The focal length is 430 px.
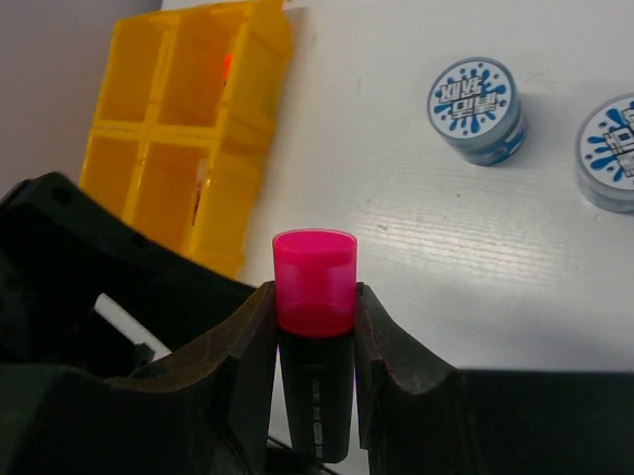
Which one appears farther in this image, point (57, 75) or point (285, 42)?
point (57, 75)

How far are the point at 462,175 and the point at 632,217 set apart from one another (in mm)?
131

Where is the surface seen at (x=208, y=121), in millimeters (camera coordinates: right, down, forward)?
(-137, -147, 548)

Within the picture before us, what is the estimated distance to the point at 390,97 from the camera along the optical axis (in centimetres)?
42.0

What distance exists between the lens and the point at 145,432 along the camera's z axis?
0.05 m

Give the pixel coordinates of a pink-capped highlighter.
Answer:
[314, 275]

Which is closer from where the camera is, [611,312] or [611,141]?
[611,141]

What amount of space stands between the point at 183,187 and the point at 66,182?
0.39 metres

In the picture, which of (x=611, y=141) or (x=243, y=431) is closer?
(x=243, y=431)

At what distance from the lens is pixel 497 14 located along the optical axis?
14.64 inches

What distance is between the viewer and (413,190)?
1.302 feet

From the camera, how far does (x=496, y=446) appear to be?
30mm

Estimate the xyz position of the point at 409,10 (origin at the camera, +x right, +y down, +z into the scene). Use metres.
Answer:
(0.092, -0.225, 0.420)

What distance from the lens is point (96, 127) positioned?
554mm

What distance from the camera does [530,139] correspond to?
1.134 feet

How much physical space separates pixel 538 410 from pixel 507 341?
1.124 ft

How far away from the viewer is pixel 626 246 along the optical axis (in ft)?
0.99

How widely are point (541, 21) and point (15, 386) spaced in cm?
42.8
